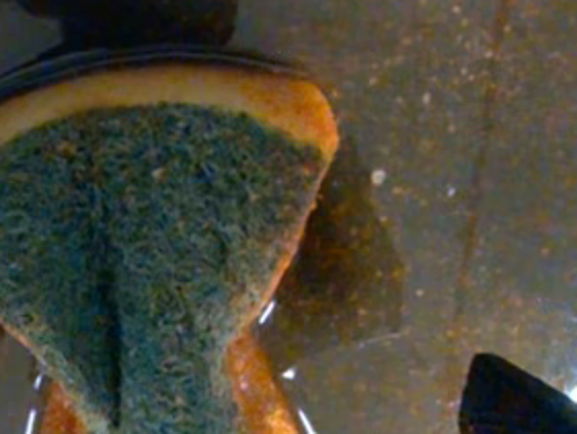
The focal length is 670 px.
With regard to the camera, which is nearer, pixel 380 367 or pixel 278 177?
pixel 278 177

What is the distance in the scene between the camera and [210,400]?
0.275 ft

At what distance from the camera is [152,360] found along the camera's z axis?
81 mm

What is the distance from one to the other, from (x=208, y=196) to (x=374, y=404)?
0.06 m

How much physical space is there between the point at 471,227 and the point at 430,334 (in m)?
0.02

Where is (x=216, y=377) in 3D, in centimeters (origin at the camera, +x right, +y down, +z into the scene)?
(-0.9, 2.0, 8.4)

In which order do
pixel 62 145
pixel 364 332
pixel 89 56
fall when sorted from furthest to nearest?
pixel 364 332 → pixel 89 56 → pixel 62 145

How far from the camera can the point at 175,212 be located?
3.03 inches

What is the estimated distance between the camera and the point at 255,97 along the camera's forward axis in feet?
0.25

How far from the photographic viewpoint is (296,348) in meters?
0.12

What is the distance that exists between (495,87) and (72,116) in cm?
6.9

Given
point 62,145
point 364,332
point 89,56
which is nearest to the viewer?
point 62,145

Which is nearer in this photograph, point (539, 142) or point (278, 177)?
point (278, 177)

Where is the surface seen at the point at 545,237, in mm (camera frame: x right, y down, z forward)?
(42, 3, 121)

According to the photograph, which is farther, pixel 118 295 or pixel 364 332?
pixel 364 332

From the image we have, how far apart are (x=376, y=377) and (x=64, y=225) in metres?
0.07

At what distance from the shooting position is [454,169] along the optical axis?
0.373ft

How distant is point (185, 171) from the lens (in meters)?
0.08

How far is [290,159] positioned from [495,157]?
4.8cm

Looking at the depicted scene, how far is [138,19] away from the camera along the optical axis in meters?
0.10

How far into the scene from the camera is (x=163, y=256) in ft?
0.26

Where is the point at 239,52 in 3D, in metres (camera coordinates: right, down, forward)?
(-0.008, -0.025, 0.100)
